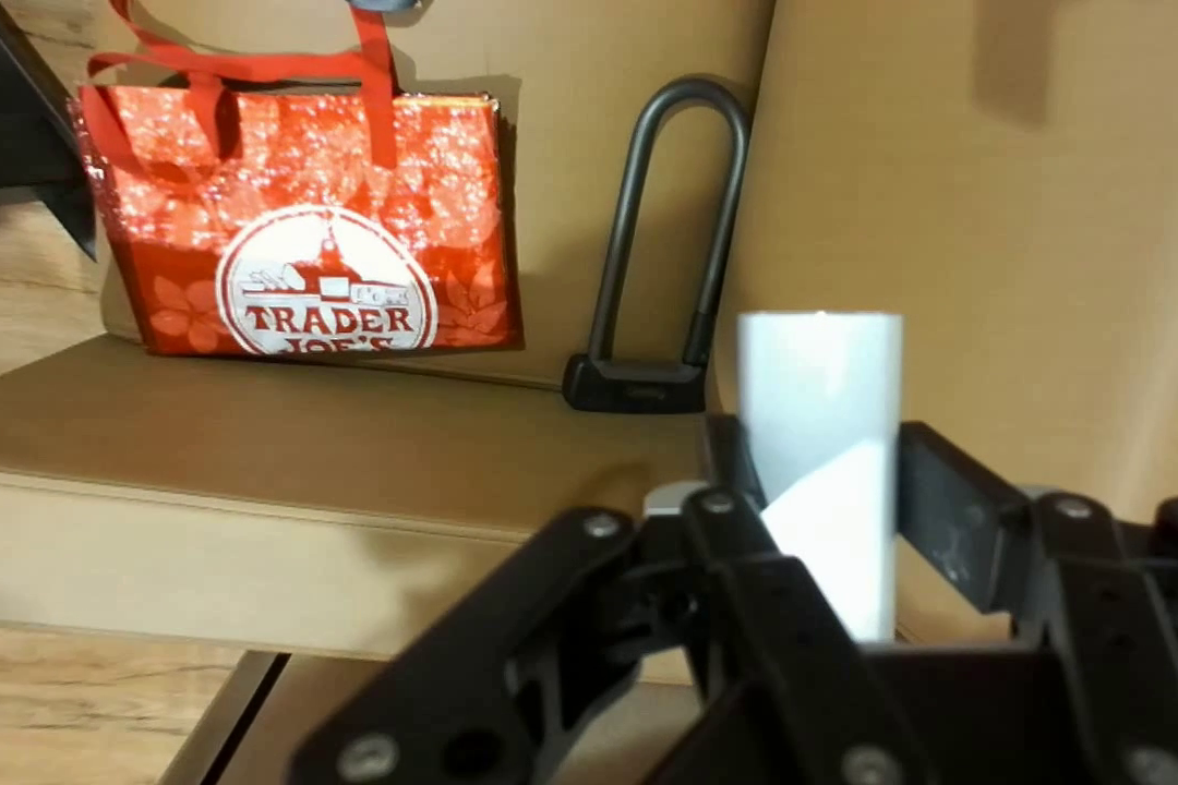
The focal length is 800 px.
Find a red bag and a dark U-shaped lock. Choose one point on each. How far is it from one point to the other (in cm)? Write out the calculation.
Red bag: at (299, 208), depth ~ 59.9 cm
Dark U-shaped lock: at (610, 385), depth ~ 69.9 cm
Offset across the image ~ 25.9 cm
Depth offset = 69.9 - 59.9 = 10.0 cm
Total distance = sqrt(offset across the image**2 + depth offset**2) = sqrt(25.9**2 + 10.0**2) = 27.8 cm
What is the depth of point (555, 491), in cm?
54.0
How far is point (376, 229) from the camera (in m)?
0.609
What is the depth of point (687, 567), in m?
0.120
